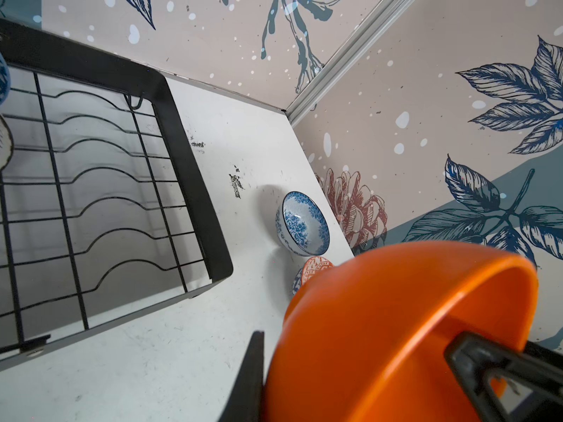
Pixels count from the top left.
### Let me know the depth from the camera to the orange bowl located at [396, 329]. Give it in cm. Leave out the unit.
4.9

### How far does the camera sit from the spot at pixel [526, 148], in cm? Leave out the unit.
43.3

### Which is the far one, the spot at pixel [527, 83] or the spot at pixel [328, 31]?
spot at pixel [328, 31]

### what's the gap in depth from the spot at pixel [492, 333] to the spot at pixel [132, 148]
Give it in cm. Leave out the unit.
19.7

